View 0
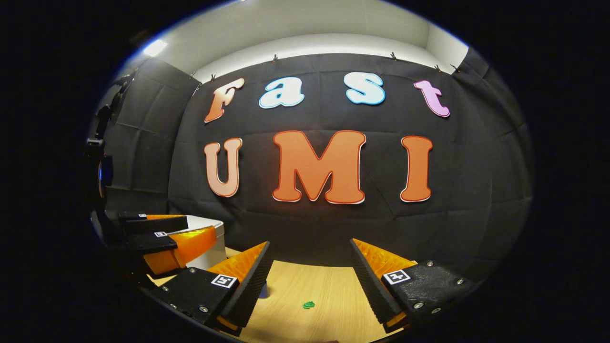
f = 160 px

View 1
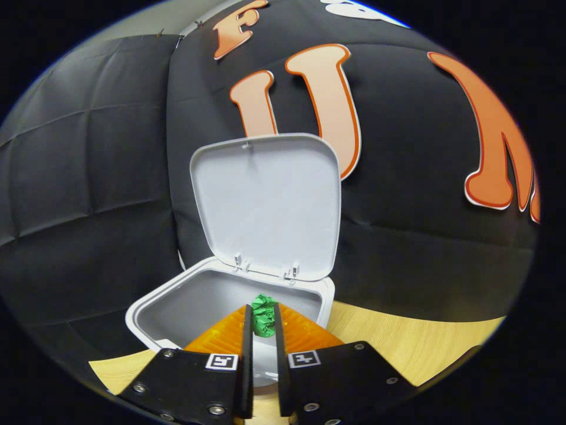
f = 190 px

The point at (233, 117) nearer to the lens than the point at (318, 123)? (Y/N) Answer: N.
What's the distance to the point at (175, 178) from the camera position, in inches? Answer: 18.1 inches.
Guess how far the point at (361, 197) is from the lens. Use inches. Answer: 12.4 inches.
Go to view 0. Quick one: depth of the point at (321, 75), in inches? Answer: 24.5 inches.
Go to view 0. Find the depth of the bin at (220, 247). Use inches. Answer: 16.7 inches.
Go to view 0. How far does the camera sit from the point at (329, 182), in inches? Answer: 22.1 inches.
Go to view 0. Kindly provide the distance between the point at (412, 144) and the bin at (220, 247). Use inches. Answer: 34.6 inches.
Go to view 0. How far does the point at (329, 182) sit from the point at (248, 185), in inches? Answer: 13.4 inches.
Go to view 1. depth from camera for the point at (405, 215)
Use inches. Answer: 10.9 inches.
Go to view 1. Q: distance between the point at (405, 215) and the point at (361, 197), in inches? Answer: 3.6 inches.
